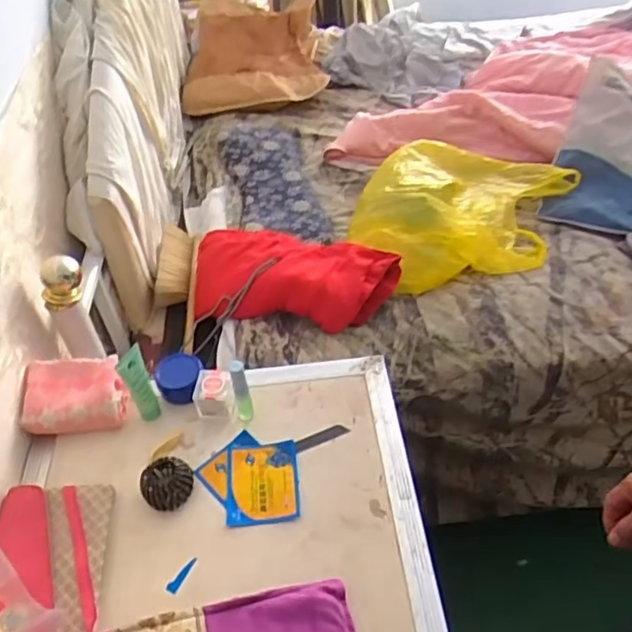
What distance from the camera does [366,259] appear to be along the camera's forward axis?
110.5cm

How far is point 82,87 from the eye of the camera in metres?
1.131

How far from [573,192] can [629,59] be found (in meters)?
0.684

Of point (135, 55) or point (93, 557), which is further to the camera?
point (135, 55)

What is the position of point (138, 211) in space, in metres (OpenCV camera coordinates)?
(-0.335, -0.195, 1.128)

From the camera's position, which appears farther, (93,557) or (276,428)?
(276,428)

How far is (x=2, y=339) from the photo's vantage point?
78.4cm

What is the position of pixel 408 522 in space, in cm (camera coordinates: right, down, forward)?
(11.0, 24.8, 70.8)

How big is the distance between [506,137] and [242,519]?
3.915 ft

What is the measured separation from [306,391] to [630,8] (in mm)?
1826

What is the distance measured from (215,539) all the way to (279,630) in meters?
0.146

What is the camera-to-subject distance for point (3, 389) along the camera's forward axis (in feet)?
2.523

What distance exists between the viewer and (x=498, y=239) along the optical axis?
1.236 meters

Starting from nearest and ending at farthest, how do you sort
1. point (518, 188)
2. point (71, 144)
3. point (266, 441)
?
point (266, 441), point (71, 144), point (518, 188)

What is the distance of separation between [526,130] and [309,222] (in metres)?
0.633

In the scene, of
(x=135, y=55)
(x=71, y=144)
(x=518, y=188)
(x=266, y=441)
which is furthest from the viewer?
(x=518, y=188)

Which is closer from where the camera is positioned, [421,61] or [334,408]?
[334,408]

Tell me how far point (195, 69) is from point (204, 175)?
477 mm

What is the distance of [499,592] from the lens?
1500 millimetres

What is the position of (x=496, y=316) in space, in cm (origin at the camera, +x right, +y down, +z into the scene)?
(34.3, 0.2, 113.8)

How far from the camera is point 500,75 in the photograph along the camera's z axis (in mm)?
1618

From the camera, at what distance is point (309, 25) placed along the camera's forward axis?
2086 millimetres

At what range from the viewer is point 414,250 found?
1161mm
